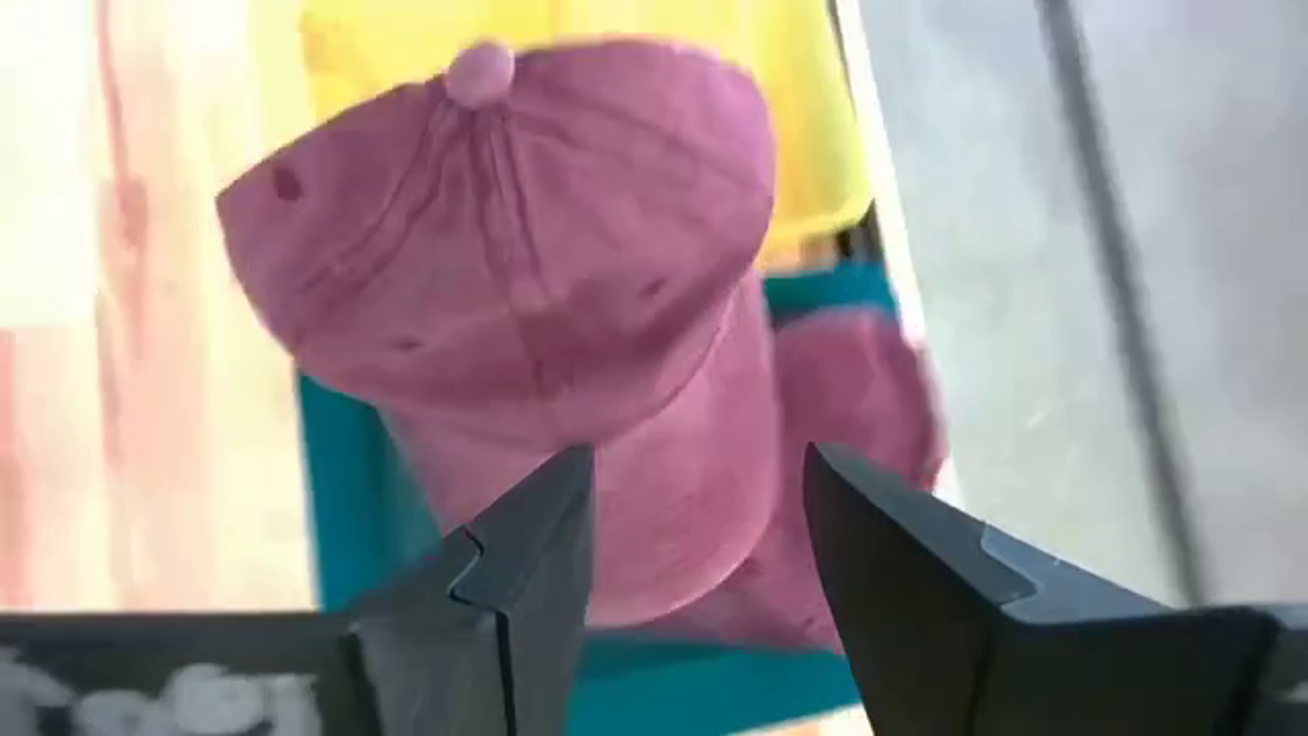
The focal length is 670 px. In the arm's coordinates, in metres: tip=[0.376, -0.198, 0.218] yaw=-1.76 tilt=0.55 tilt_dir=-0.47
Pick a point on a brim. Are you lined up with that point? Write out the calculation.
Brim: at (687, 467)
Where the gripper would land: (625, 482)
Offset right in the picture ≈ 0.022 m
Offset up in the picture ≈ 0.005 m
Picture right, in the arm's axes = (cos(yaw), sin(yaw)) = (cos(-1.76), sin(-1.76)) = (-0.188, -0.982)
Picture up, in the arm's axes = (-sin(yaw), cos(yaw)) = (0.982, -0.188)
Move = offset right * picture right + offset up * picture up = 0.022 * (-0.188, -0.982) + 0.005 * (0.982, -0.188) = (0.001, -0.023) m
Target = tip + move = (0.376, -0.198) + (0.001, -0.023) = (0.377, -0.221) m
Distance to move = sqrt(0.001^2 + (-0.023)^2) = 0.023 m
Lined up (within 0.02 m)? 0.023 >= 0.02, so no
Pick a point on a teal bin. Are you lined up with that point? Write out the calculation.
Teal bin: at (657, 687)
Where the gripper would land: (625, 482)
Offset right in the picture ≈ 0.027 m
Offset up in the picture ≈ -0.093 m
Picture right, in the arm's axes = (cos(yaw), sin(yaw)) = (cos(-1.76), sin(-1.76)) = (-0.188, -0.982)
Picture up, in the arm's axes = (-sin(yaw), cos(yaw)) = (0.982, -0.188)
Move = offset right * picture right + offset up * picture up = 0.027 * (-0.188, -0.982) + (-0.093) * (0.982, -0.188) = (-0.096, -0.009) m
Target = tip + move = (0.376, -0.198) + (-0.096, -0.009) = (0.280, -0.207) m
Distance to move = sqrt((-0.096)^2 + (-0.009)^2) = 0.096 m
Lined up (within 0.02 m)? 0.096 >= 0.02, so no
